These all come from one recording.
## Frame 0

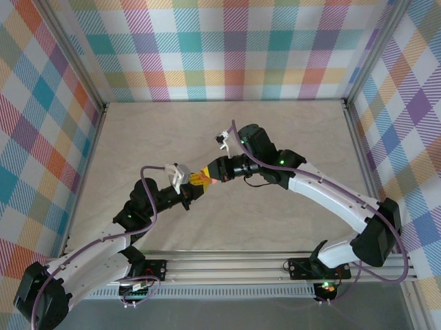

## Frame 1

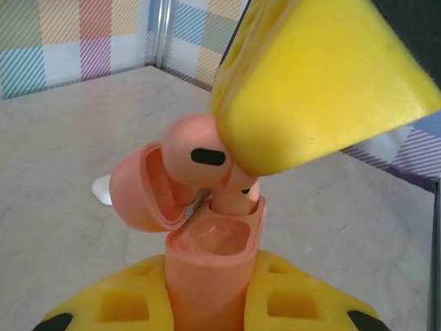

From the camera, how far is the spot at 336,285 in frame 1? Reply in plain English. Roughly 38.9 cm from the viewpoint.
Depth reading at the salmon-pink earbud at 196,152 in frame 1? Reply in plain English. 6.1 cm from the camera.
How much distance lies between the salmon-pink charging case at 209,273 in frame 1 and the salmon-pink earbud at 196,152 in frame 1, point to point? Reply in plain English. Around 2.4 cm, point to point.
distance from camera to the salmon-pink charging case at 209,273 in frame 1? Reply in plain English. About 6.6 cm.
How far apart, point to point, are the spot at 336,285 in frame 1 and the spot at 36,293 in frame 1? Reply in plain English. About 32.0 cm apart.
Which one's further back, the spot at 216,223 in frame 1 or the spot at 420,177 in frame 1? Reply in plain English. The farther one is the spot at 420,177 in frame 1.
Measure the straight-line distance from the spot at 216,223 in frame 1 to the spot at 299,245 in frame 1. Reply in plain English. I get 37.0 cm.
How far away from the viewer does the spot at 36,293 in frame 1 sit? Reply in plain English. The camera is 29.9 cm from the spot at 36,293 in frame 1.
